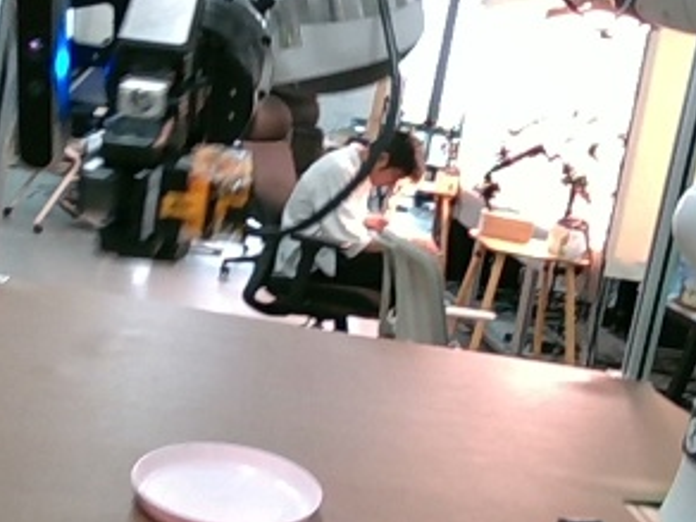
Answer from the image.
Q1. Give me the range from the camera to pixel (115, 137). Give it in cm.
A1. 41.7 cm

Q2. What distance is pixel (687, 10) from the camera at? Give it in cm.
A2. 72.7 cm

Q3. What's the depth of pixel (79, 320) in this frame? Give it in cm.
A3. 143.0 cm

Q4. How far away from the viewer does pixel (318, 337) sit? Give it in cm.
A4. 159.6 cm

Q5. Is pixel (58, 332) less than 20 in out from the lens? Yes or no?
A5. No

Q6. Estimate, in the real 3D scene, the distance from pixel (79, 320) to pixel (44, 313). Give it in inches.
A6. 2.3 in

